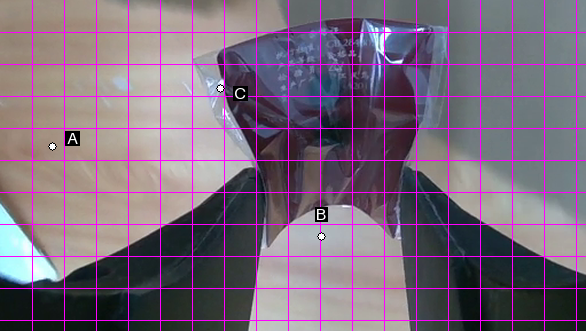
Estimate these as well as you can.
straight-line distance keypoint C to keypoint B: 0.110 m
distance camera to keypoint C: 0.148 m
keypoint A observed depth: 0.276 m
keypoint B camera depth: 0.235 m
